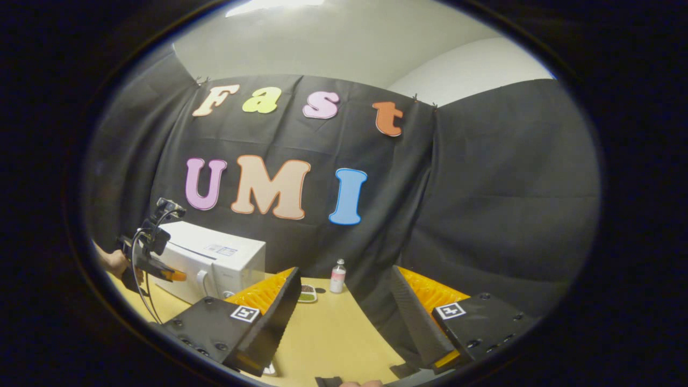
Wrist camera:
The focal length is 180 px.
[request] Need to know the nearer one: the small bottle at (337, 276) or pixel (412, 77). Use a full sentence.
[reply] Of pixel (412, 77) and the small bottle at (337, 276), the one nearer the lens is the small bottle at (337, 276).
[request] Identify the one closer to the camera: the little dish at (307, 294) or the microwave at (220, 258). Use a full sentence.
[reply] Of the two, the little dish at (307, 294) and the microwave at (220, 258), the one nearest the camera is the microwave.
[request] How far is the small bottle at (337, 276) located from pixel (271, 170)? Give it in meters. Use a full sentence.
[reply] As the crow flies, the small bottle at (337, 276) to pixel (271, 170) is 0.650 metres.
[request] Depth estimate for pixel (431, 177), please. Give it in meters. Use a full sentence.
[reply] Relative to the camera, pixel (431, 177) sits at a depth of 0.870 metres.
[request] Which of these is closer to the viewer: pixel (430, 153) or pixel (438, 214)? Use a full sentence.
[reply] Between pixel (430, 153) and pixel (438, 214), the lens is nearest to pixel (438, 214).
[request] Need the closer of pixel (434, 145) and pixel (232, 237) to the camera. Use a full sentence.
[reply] Between pixel (434, 145) and pixel (232, 237), the one closer to the camera is pixel (232, 237).
